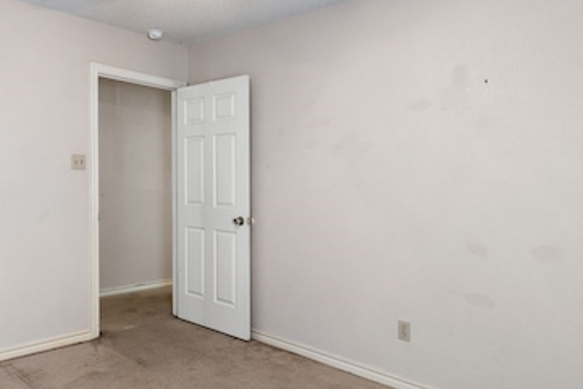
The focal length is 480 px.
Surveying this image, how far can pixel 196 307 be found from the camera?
4.00 meters

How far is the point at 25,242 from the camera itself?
3.03 m

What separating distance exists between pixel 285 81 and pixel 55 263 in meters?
2.14

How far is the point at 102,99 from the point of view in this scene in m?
4.82

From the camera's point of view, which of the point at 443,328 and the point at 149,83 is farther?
the point at 149,83

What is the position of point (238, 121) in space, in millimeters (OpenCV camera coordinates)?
(-432, -567, 3676)

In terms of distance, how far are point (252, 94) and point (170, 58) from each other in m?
0.90

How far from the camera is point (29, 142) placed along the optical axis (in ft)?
9.95

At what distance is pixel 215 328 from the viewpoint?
386 centimetres

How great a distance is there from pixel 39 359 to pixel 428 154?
280 cm

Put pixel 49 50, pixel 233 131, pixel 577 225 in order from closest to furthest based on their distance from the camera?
pixel 577 225
pixel 49 50
pixel 233 131

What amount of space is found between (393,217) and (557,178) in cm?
85

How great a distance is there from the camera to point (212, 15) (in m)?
3.39

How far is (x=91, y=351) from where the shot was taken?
10.5 feet

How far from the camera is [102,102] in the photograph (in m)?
4.82

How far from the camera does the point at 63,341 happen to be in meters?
3.24

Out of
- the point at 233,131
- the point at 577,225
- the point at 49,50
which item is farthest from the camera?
the point at 233,131

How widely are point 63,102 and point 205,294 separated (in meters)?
1.90

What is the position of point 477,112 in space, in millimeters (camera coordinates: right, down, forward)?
(961, -444, 2758)

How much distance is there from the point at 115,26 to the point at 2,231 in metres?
1.78

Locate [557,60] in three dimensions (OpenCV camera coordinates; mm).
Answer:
(1238, -644, 2526)

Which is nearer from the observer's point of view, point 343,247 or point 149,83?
point 343,247

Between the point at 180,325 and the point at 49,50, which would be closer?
the point at 49,50
